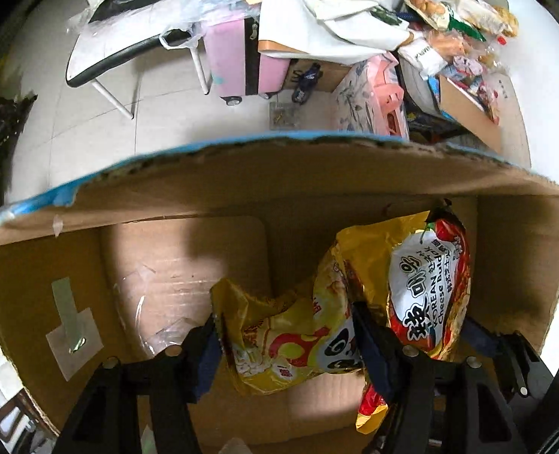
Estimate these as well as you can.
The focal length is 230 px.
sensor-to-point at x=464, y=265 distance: 11.8 cm.
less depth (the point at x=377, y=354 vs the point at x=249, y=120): The point at x=377, y=354.
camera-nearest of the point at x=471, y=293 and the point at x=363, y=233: The point at x=363, y=233.
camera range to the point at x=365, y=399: 11.6 cm.
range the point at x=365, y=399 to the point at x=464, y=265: 11.3 cm.
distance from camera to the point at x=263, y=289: 14.1 cm.
